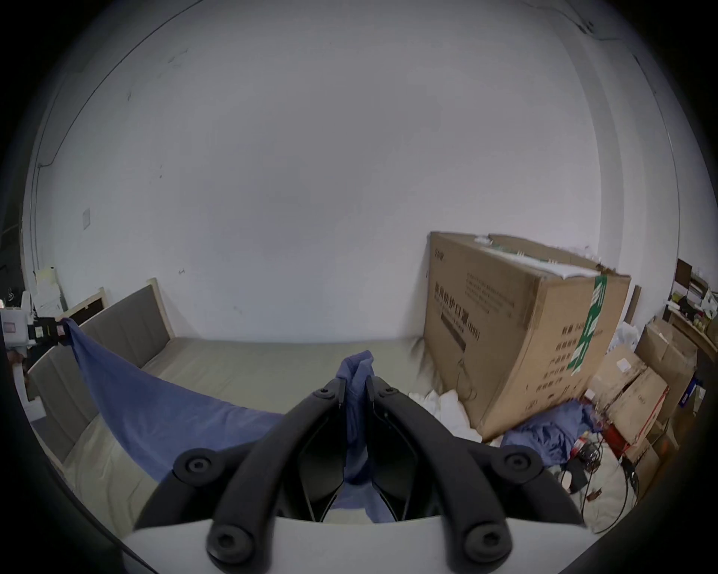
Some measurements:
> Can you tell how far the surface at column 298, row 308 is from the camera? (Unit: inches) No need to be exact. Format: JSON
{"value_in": 38}
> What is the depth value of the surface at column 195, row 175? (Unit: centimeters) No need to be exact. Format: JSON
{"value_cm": 74}
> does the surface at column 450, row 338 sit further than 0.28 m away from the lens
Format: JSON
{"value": true}
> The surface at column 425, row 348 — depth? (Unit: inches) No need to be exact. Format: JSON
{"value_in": 36}
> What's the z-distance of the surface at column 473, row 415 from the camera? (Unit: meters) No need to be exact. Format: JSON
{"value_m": 0.47}
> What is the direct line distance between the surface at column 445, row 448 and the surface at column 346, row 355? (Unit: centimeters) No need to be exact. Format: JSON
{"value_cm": 89}
